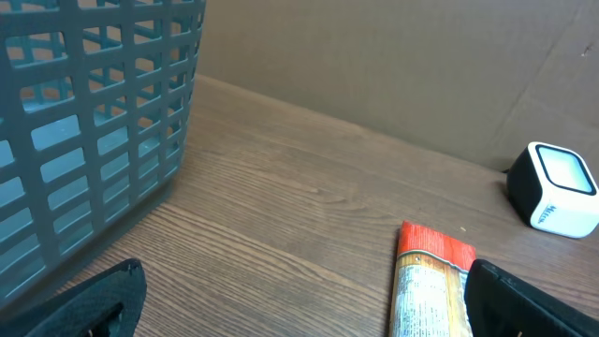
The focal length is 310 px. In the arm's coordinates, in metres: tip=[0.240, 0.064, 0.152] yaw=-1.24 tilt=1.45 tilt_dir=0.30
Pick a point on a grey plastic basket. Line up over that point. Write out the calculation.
Grey plastic basket: at (98, 55)
Where the gripper would land: below the picture
Offset right in the picture ≈ -0.120 m
Offset up in the picture ≈ 0.116 m
Picture right, in the arm's axes = (cos(yaw), sin(yaw)) = (cos(-1.24), sin(-1.24)) = (0.325, -0.946)
Picture up, in the arm's axes = (-sin(yaw), cos(yaw)) = (0.946, 0.325)
Move = offset right × picture right + offset up × picture up = -0.120 × (0.325, -0.946) + 0.116 × (0.946, 0.325) = (0.071, 0.151) m
Target = tip + move = (0.240, 0.064) + (0.071, 0.151) = (0.311, 0.215) m
Length of the move = √(0.071² + 0.151²) = 0.167 m
Lined up before the move (within 0.02 m)? 0.167 ≥ 0.02, so no
